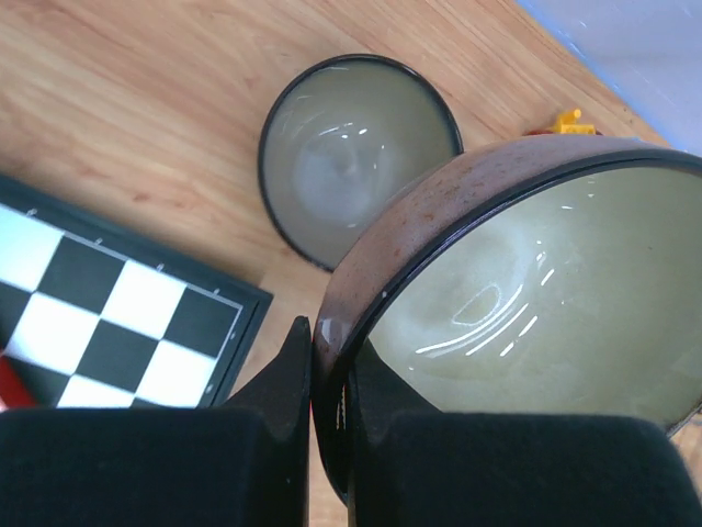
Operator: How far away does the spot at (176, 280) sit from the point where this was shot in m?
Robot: 0.272m
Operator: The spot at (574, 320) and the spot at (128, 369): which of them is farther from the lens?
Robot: the spot at (128, 369)
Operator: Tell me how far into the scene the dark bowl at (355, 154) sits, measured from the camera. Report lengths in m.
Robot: 0.296m
